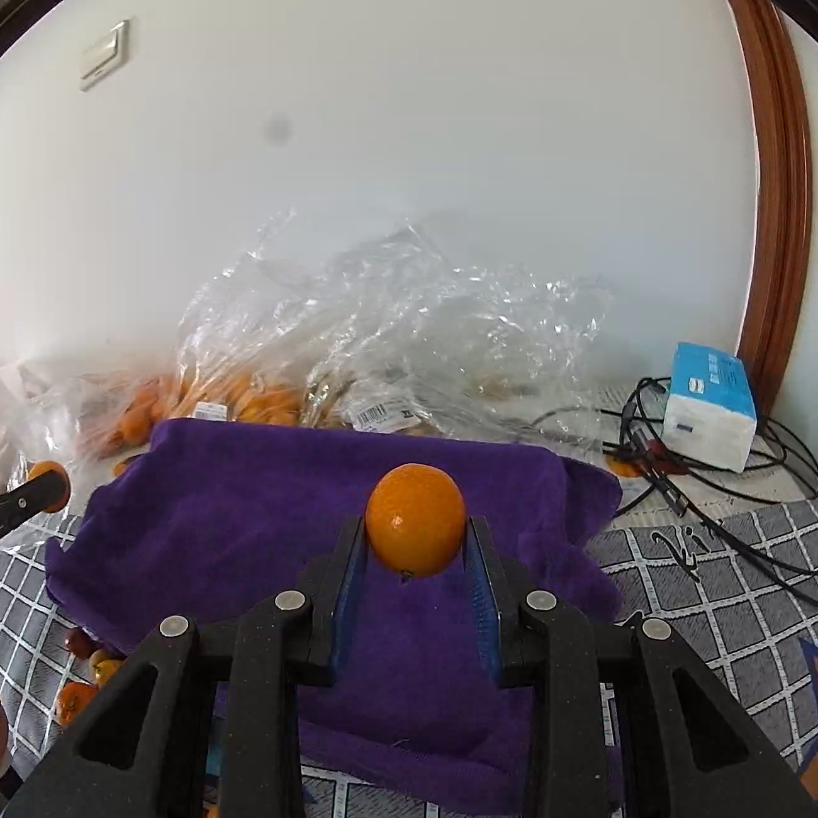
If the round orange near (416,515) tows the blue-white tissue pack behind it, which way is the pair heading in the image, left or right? Left.
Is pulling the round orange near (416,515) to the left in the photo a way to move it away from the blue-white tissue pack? Yes.
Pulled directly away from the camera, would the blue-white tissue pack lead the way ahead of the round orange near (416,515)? Yes.
